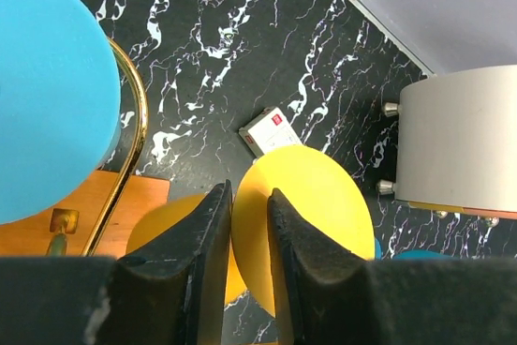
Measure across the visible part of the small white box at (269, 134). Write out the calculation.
True size ≈ 6.1 cm
Edge pixels: (250, 148), (288, 122)
Size in the image = sqrt((288 - 250)^2 + (148 - 122)^2) = 46 px
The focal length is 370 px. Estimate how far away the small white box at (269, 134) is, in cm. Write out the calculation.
Depth = focal length * true size / size in the image = 370 * 6.1 / 46 = 49.1 cm
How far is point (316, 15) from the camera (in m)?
0.552
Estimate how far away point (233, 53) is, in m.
0.496
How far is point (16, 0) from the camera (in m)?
0.101
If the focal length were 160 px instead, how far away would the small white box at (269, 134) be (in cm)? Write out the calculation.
Depth = focal length * true size / size in the image = 160 * 6.1 / 46 = 21.2 cm
